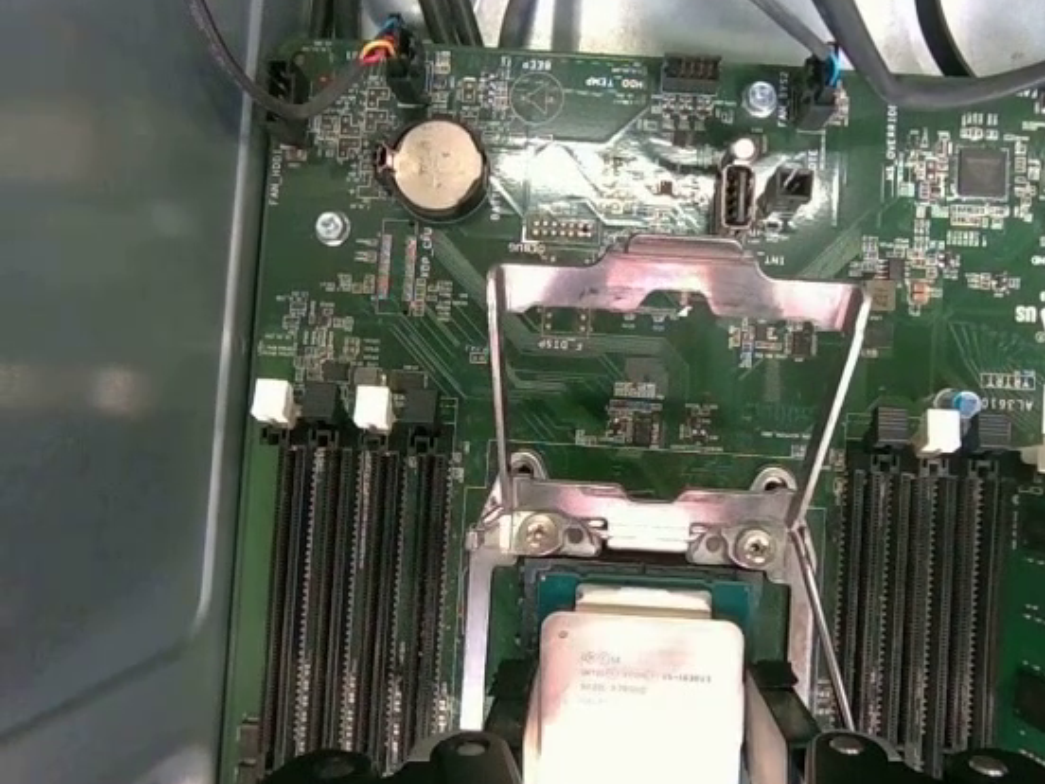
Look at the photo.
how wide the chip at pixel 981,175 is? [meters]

0.011 metres

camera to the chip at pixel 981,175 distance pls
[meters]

0.169 metres

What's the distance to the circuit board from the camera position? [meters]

0.169 metres

